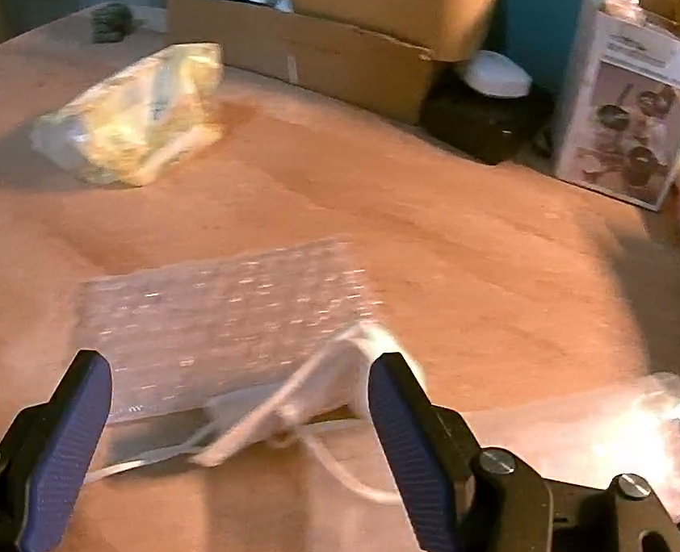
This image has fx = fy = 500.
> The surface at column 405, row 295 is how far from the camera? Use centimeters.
24cm
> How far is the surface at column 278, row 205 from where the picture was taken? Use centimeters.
27cm
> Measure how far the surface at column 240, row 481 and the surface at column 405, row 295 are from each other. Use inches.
5in
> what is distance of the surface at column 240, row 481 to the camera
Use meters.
0.17m
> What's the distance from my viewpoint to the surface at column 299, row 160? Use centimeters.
31cm
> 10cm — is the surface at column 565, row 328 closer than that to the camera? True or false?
false
